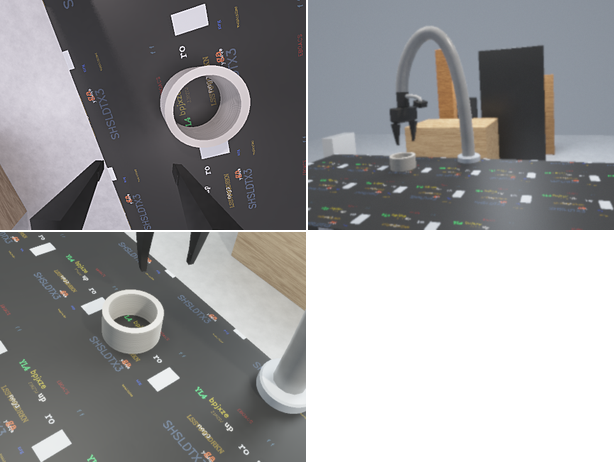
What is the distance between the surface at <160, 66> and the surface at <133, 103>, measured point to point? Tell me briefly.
6.4 centimeters
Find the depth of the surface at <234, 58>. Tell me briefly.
Somewhere near 22.0 centimeters.
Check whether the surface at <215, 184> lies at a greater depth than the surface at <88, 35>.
yes
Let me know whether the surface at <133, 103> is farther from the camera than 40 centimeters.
no
